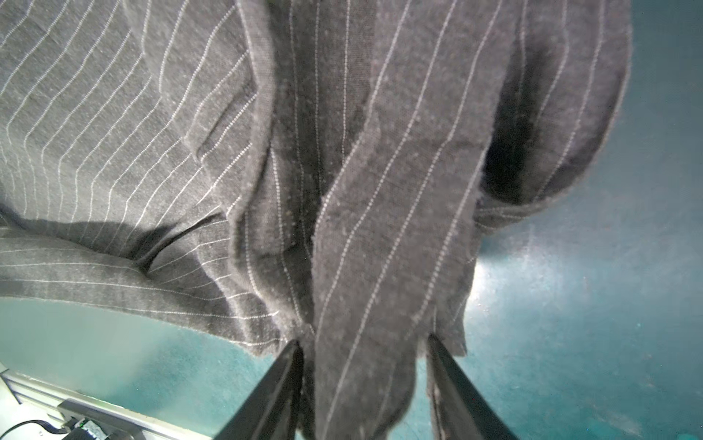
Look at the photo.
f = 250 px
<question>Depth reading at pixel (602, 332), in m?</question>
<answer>Approximately 0.116 m.</answer>
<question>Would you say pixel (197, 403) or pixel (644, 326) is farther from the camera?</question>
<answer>Pixel (197, 403) is more distant.</answer>
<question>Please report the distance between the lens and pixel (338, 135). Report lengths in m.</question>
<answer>0.109 m.</answer>
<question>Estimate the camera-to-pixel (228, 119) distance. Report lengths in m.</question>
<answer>Looks like 0.108 m.</answer>
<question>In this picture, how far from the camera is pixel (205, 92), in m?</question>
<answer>Depth: 0.108 m.</answer>
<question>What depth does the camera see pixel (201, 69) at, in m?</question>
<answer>Its depth is about 0.105 m.</answer>
